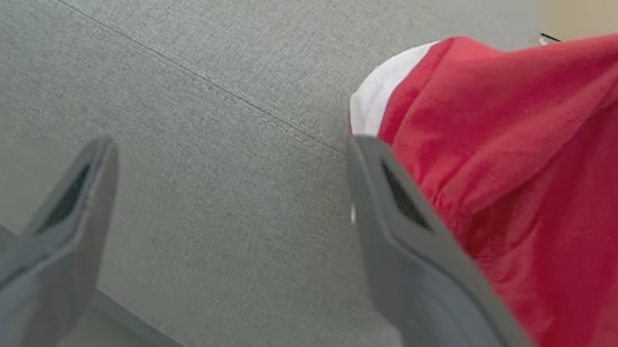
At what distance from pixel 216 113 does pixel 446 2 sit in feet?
0.827

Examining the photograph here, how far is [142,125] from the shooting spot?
38.1 centimetres

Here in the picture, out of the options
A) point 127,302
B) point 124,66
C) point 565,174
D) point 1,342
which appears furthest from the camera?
point 127,302

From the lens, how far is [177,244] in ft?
1.340

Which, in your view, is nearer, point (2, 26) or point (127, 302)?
point (2, 26)

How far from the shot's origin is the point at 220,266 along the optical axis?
15.87 inches

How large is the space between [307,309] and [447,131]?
0.578 feet

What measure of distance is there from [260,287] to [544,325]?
0.613 ft

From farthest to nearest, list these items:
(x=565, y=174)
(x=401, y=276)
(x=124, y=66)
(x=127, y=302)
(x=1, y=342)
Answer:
(x=127, y=302) → (x=124, y=66) → (x=565, y=174) → (x=401, y=276) → (x=1, y=342)

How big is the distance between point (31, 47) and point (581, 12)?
138.0cm

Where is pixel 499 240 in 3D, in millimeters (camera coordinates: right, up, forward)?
(87, -31, 282)

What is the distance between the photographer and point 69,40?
1.252 feet

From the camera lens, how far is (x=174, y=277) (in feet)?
1.395

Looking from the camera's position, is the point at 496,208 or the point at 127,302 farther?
the point at 127,302

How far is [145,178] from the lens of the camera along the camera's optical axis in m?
0.392

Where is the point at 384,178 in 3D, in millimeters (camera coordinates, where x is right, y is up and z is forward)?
(13, -1, 105)

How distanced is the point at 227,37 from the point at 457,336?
0.346m

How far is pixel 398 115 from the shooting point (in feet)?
0.966

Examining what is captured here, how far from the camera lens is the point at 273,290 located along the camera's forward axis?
39.9cm

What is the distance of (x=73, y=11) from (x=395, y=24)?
9.61 inches

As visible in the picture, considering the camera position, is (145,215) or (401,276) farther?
(145,215)

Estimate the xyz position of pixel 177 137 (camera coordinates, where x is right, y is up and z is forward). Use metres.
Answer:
(-0.088, 0.024, 0.379)

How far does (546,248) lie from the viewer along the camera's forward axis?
277 millimetres
